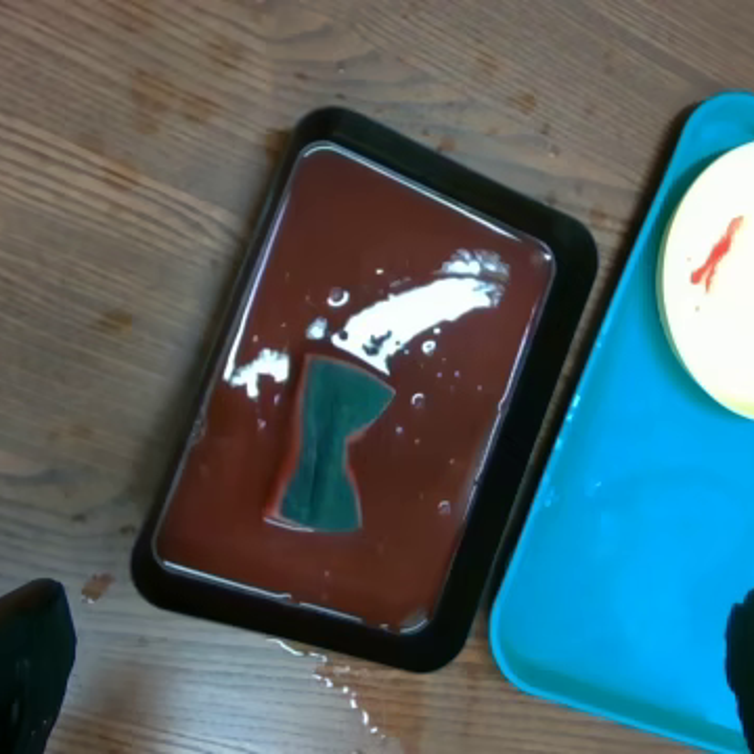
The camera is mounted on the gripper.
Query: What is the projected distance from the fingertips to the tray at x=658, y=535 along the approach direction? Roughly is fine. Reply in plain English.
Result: In the pointing direction, the distance still to close between the jaws and the tray at x=658, y=535 is 292mm.
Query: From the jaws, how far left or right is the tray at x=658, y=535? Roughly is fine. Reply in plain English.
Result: Measured left/right from the fingertips, the tray at x=658, y=535 sits 171mm right.
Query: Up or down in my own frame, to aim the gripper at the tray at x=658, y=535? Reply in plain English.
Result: To aim directly at the tray at x=658, y=535, the end effector must shift, in its own frame, down.
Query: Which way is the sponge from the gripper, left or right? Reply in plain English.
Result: With respect to the fingers, the sponge is located on the left.
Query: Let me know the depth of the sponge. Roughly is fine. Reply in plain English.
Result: The camera is separated from the sponge by 391mm.
